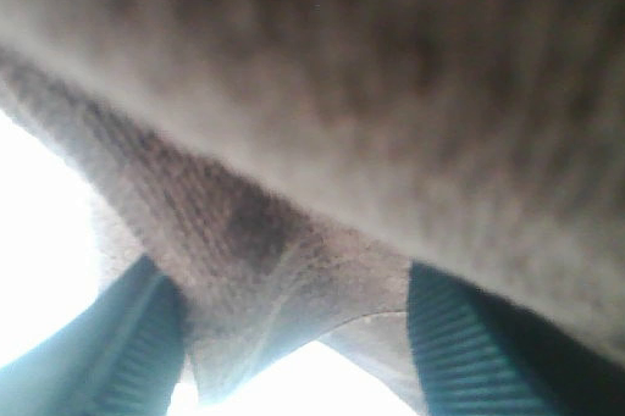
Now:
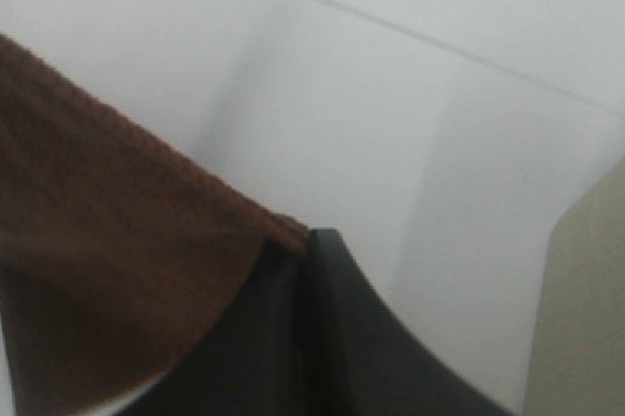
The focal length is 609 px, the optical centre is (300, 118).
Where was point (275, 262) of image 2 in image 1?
on the gripper
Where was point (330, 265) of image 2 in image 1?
on the gripper
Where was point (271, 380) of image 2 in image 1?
on the gripper
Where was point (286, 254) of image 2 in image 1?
on the gripper
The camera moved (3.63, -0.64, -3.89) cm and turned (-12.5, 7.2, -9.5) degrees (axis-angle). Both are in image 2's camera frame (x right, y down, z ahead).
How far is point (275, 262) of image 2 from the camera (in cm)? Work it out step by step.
In image 1: it moves with the camera, so can't triangulate
Depth by eye ≈ 10.1 cm
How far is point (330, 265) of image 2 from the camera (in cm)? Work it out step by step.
In image 1: it moves with the camera, so can't triangulate
Depth by eye ≈ 10.1 cm
